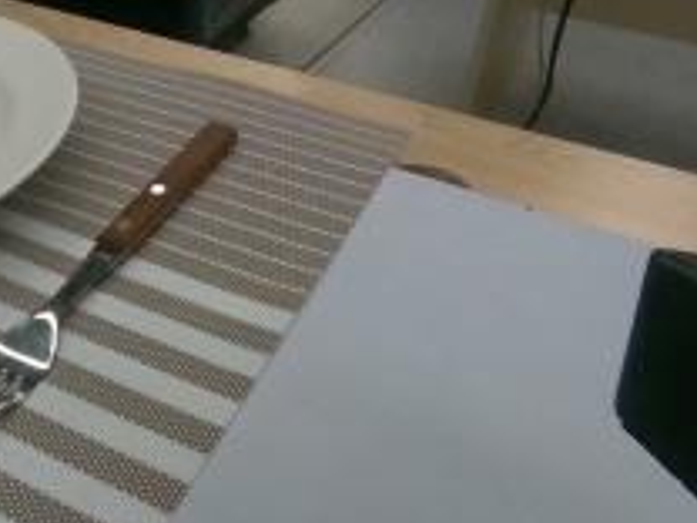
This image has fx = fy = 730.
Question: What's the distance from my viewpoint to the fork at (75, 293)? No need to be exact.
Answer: The depth is 10 inches.

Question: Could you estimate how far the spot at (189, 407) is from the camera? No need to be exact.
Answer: 9 inches, roughly.

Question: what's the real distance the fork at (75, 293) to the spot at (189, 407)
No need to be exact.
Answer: Around 3 inches, point to point.

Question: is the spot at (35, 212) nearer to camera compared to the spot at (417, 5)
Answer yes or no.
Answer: yes

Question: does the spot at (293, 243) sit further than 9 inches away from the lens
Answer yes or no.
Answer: yes

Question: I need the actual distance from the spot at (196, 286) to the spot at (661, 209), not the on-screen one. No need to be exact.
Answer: The distance is about 9 inches.

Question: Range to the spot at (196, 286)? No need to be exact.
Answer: Depth: 11 inches.

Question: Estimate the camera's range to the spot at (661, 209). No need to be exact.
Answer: The depth is 15 inches.

